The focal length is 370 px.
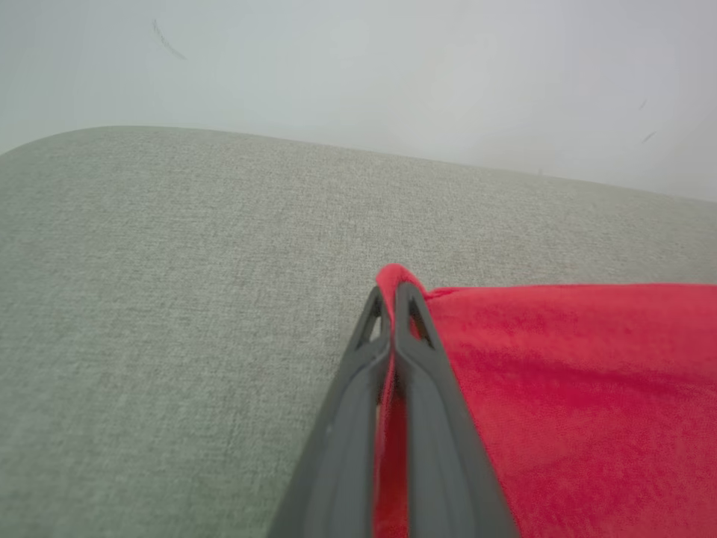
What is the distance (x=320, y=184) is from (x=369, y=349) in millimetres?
165

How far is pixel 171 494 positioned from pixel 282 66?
39.1 cm

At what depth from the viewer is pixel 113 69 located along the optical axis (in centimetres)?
38.5

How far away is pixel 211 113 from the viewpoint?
0.413 m

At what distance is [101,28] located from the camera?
35.9 centimetres

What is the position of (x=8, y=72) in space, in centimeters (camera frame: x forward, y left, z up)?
(38.6, 37.5, 21.0)

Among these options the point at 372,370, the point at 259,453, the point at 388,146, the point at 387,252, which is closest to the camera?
the point at 372,370

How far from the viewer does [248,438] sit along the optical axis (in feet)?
0.378

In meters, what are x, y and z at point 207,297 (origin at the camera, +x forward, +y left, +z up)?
(0.153, 0.061, -0.011)

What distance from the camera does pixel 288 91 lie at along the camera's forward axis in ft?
1.301

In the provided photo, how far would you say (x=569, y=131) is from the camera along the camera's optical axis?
417mm

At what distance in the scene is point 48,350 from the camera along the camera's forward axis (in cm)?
13.2

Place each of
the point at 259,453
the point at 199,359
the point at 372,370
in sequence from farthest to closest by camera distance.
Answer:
the point at 199,359
the point at 259,453
the point at 372,370

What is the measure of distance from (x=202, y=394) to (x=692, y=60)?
21.82 inches

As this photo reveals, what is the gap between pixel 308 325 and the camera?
5.79 inches

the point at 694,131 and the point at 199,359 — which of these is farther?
the point at 694,131

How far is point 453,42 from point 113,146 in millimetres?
321

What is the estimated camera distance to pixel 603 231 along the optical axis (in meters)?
0.226

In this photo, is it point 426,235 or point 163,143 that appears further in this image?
point 163,143

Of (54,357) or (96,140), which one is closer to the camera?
(54,357)

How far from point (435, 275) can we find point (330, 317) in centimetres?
5.6

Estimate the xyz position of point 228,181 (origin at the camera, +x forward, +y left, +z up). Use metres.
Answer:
(0.221, 0.077, 0.052)

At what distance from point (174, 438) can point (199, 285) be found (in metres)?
0.063
